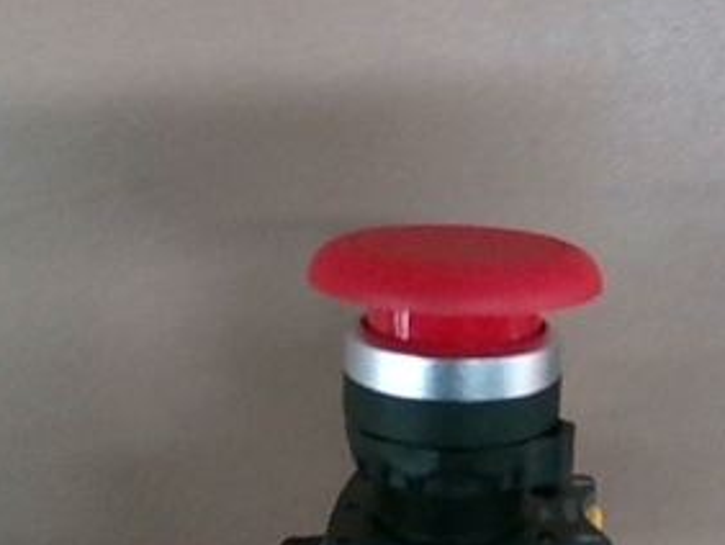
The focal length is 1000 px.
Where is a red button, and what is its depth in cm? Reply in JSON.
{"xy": [448, 289], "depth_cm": 12.3}
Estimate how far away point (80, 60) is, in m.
0.207
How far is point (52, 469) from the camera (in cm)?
21.8
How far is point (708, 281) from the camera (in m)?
0.214
